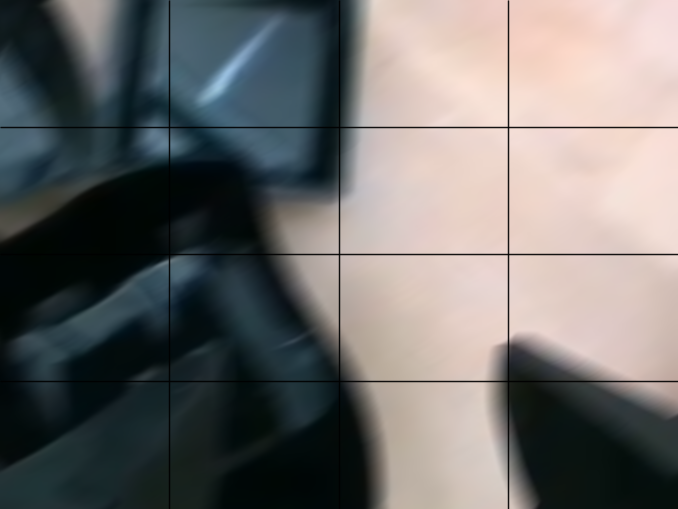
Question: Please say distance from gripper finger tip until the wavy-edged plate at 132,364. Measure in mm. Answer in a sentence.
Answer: The wavy-edged plate at 132,364 is 73 mm away.

